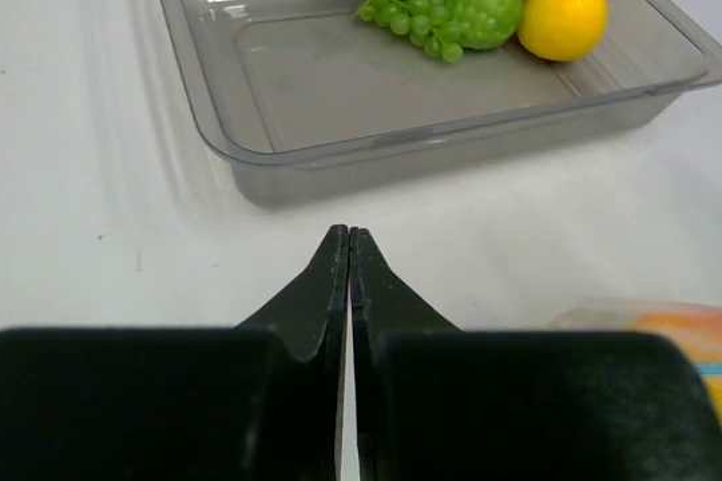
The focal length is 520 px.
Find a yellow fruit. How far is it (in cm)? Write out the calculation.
Pixel: (564, 18)
Opposite edges: (524, 8), (603, 28)
Span in pixels = √((603 − 524)² + (28 − 8)²) = 81 px
True span ≈ 7.4 cm
Depth = focal length × true span ÷ span in pixels = 520 × 7.4 ÷ 81 = 47.5 cm
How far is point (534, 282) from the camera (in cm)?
36.1
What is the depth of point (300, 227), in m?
0.359
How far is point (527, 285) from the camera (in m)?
0.359
